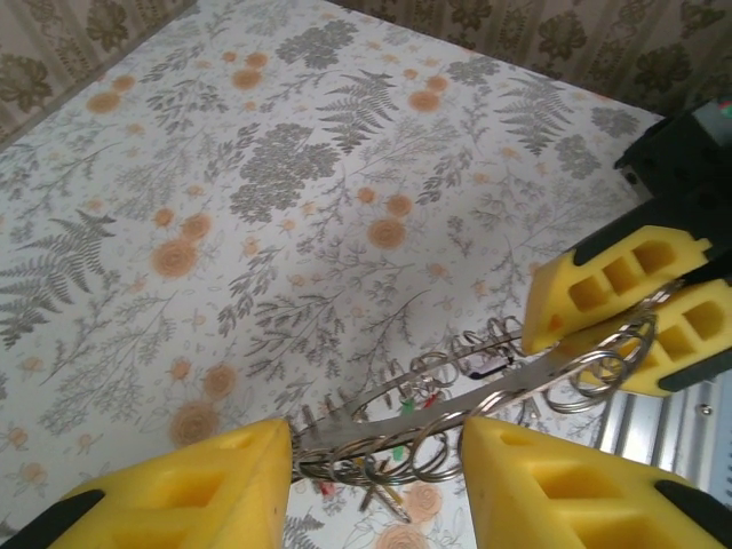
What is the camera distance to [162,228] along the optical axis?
0.473m

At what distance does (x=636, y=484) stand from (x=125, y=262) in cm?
48.5

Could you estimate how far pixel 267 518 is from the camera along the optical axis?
7.4 cm

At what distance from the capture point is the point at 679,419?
1.285ft

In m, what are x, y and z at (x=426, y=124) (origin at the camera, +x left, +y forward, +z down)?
(-0.071, 0.563, -0.191)

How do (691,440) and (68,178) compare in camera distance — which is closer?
(691,440)

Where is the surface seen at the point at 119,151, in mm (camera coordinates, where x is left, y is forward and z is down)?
(297, 524, -147)

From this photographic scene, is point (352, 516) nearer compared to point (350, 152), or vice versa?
point (352, 516)

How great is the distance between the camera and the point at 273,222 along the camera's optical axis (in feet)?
1.579

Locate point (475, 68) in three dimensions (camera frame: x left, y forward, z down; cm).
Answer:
(-14.8, 62.2, -29.1)

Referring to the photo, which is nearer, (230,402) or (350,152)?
(230,402)

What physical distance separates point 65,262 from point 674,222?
0.510 meters

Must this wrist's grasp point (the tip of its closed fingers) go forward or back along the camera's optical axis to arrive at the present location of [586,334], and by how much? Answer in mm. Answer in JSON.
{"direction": "forward", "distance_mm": 54}

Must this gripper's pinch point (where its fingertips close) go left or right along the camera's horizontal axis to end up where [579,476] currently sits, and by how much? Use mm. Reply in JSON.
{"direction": "right", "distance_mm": 32}

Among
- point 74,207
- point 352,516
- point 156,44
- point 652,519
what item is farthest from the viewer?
point 156,44

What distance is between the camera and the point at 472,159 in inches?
21.08

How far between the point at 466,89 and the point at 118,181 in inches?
17.69

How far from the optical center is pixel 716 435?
15.19 inches

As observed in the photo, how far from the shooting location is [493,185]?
517 millimetres

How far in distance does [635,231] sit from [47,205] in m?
0.558

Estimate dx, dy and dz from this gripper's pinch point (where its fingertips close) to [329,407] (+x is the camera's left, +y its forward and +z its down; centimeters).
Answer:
(3.5, 27.8, 7.6)

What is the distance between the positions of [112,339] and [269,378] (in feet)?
0.502

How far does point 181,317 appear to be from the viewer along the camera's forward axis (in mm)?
424

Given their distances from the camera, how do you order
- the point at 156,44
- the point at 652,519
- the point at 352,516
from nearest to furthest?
the point at 652,519 < the point at 352,516 < the point at 156,44

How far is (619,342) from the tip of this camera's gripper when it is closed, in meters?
0.086

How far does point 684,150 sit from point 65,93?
0.688 metres

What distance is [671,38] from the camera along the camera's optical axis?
22.25 inches
